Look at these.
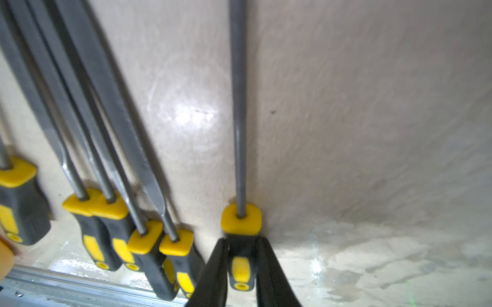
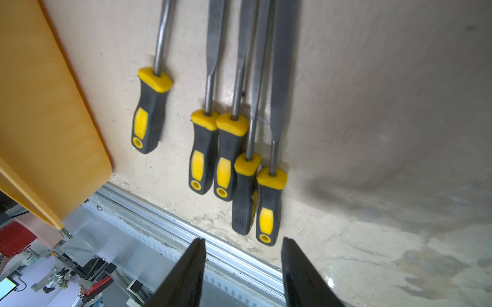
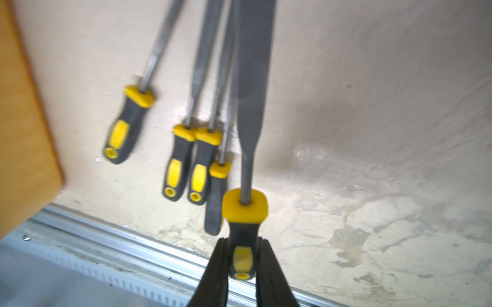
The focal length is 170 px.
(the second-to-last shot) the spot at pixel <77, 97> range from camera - 0.14 m
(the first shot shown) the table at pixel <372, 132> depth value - 0.05 m
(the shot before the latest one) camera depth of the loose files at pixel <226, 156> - 0.10 m
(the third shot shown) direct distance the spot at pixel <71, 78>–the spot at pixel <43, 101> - 0.04 m
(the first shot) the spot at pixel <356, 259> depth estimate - 0.09 m
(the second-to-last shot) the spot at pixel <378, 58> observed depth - 0.06 m
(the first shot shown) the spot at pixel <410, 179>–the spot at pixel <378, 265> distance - 0.06 m
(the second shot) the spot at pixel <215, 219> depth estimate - 0.17 m
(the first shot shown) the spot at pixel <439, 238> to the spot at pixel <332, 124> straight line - 0.07 m
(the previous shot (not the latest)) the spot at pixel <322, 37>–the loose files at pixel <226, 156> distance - 0.07 m
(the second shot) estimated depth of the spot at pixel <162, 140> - 0.14 m
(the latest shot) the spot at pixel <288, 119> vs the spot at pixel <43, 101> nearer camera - The spot at pixel <288, 119>
